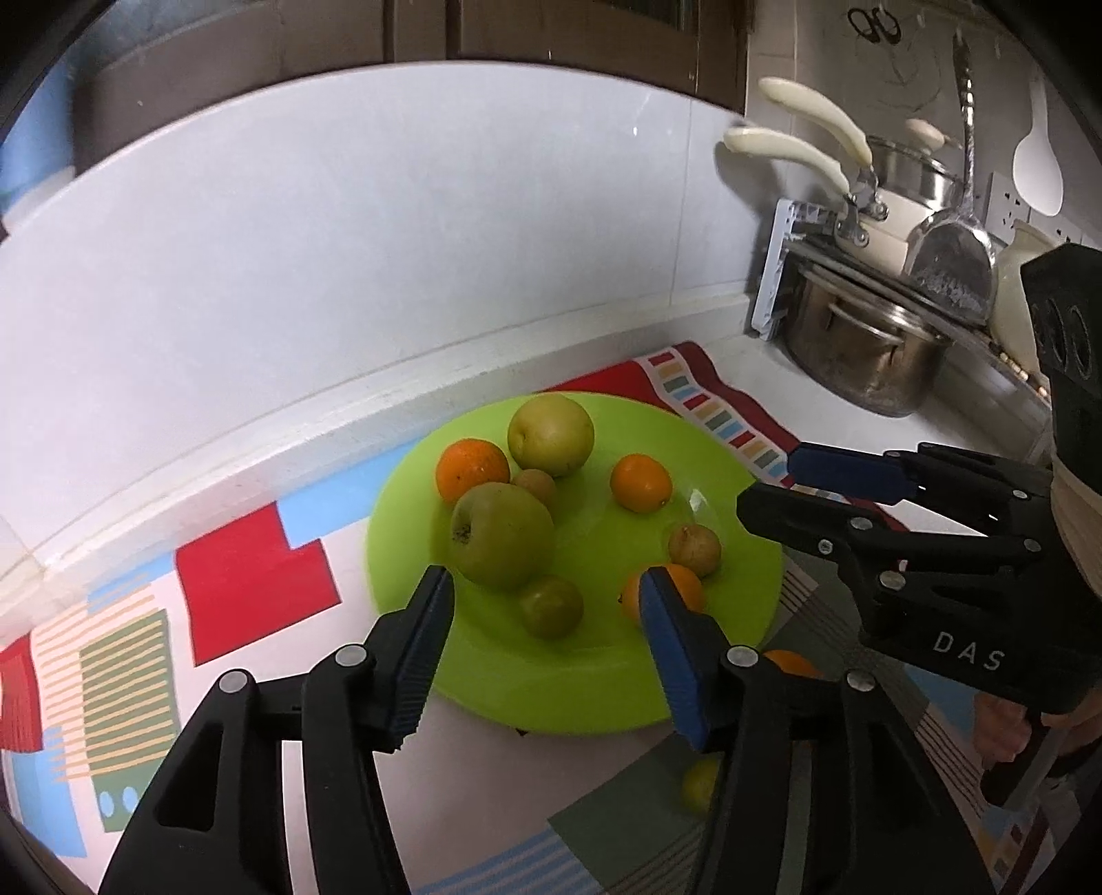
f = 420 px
<question>Please work out how wide the green fruit located at x=503, y=533 is. Measure in cm.</question>
<answer>4.8 cm</answer>
<question>How far are the green plate located at x=587, y=681 and the green fruit located at x=503, y=533 from each other? Measure in cm.</question>
<answer>7.4 cm</answer>
<question>I'm trying to figure out if the green fruit located at x=503, y=533 or the steel pot located at x=862, y=346 is closer to the camera. Which?</question>
<answer>the green fruit</answer>
<question>Please tell me the depth of the green plate located at x=587, y=681 as seen from the camera. Measure in cm.</question>
<answer>16.1 cm</answer>
